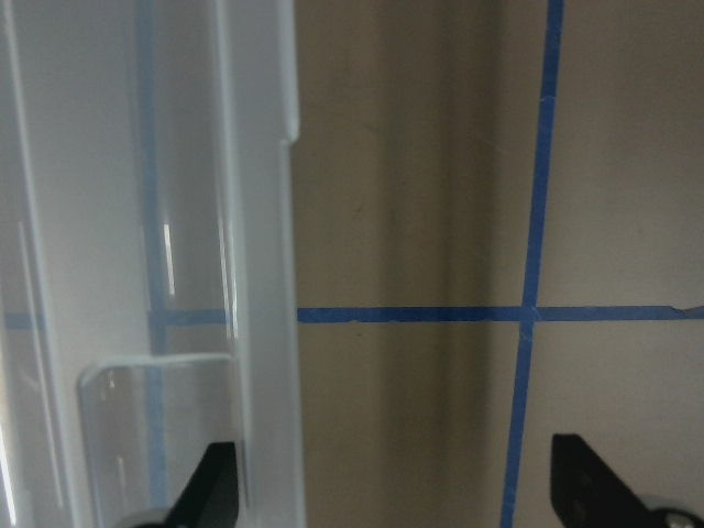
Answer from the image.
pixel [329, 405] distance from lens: 33.1 cm
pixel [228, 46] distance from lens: 28.5 cm
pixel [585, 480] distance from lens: 12.4 cm
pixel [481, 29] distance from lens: 29.9 cm
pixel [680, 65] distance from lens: 31.7 cm
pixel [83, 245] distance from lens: 29.5 cm
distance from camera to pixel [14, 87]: 27.5 cm
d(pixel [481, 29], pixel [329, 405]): 24.8 cm
